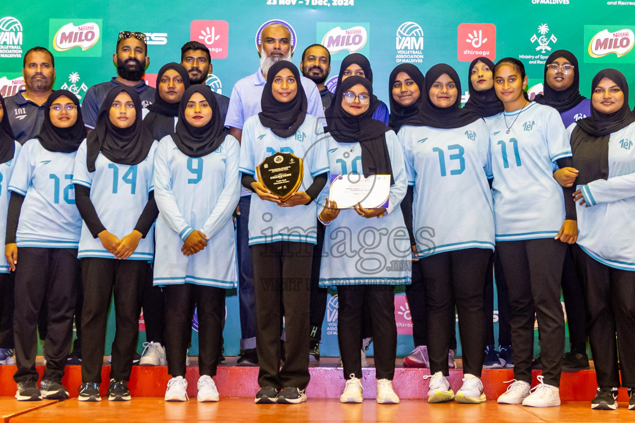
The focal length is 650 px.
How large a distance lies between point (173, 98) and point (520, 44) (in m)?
2.92

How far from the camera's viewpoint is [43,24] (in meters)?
5.52

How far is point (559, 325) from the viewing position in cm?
359

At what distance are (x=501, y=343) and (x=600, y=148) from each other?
1.46 m

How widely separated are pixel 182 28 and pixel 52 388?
3.06 metres

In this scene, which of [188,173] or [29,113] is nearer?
[188,173]

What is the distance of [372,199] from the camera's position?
350cm

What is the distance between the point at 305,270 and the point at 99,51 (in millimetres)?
3067

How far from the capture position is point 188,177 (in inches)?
148

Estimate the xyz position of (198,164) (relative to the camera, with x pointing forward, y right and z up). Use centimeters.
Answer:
(378, -69, 27)

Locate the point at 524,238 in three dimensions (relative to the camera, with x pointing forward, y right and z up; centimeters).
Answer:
(359, 116, -15)

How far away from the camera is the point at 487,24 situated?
536 cm

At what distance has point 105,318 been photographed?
12.5 ft

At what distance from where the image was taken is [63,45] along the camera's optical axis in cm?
549

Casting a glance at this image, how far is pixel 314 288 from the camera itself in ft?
13.4

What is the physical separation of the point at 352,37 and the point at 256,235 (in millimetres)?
2503

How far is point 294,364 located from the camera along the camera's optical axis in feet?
11.9

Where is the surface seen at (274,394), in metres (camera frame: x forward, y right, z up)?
(3.59, -0.23, -1.01)

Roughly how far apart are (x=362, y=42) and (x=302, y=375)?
118 inches

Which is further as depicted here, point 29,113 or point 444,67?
point 29,113
